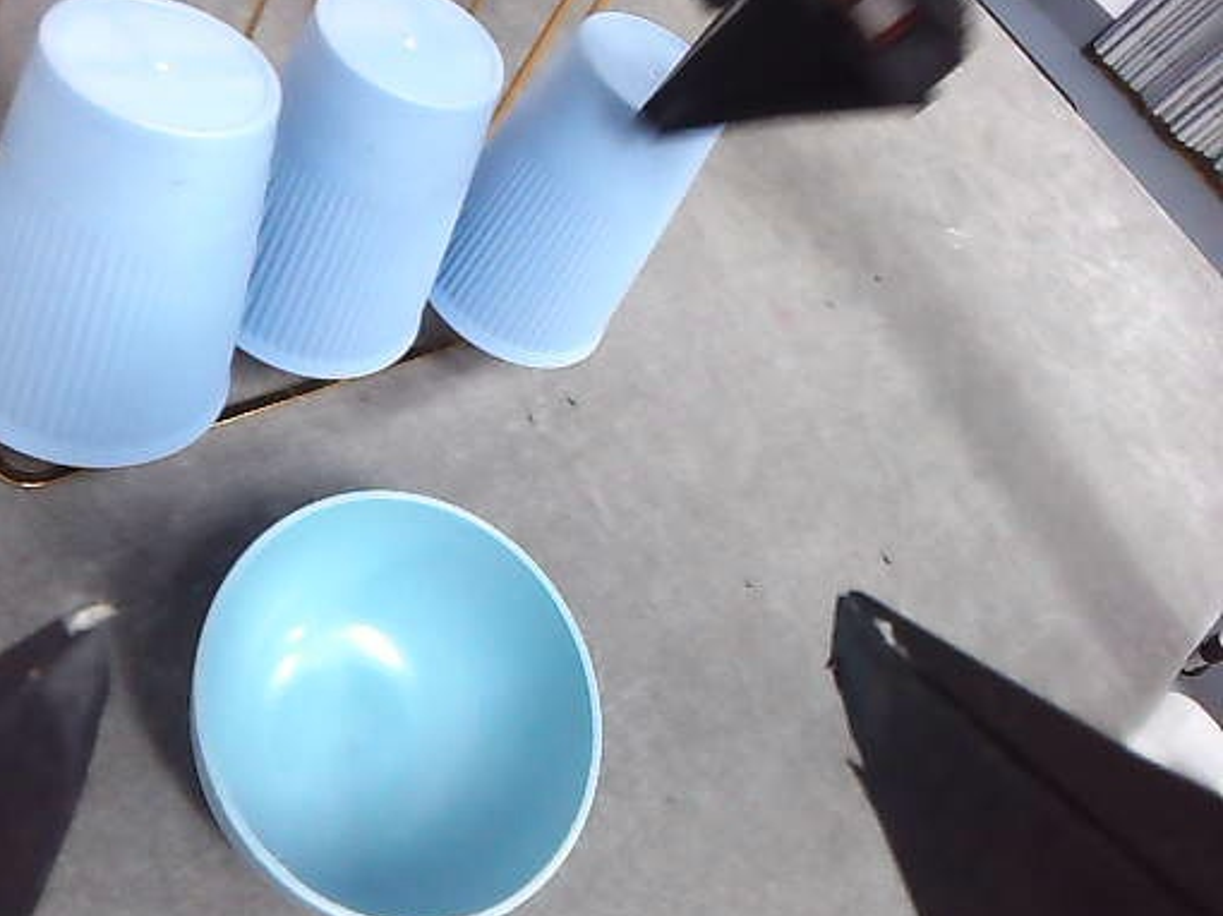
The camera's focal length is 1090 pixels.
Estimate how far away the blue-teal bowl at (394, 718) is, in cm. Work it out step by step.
True size ≈ 11.7 cm
Edge pixels: (193, 713), (598, 713)
Size in the image = 598 − 193 = 405 px
Distance = focal length × true size ÷ size in the image = 1090 × 11.7 ÷ 405 = 31.5 cm
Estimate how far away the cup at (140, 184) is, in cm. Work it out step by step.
True size ≈ 12.7 cm
Edge pixels: (48, 458), (199, 13)
Size in the image = √((199 − 48)² + (458 − 13)²) = 470 px
Distance = focal length × true size ÷ size in the image = 1090 × 12.7 ÷ 470 = 29.5 cm
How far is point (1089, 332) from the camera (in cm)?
70.6
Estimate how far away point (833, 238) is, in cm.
63.5
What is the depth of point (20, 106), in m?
0.26
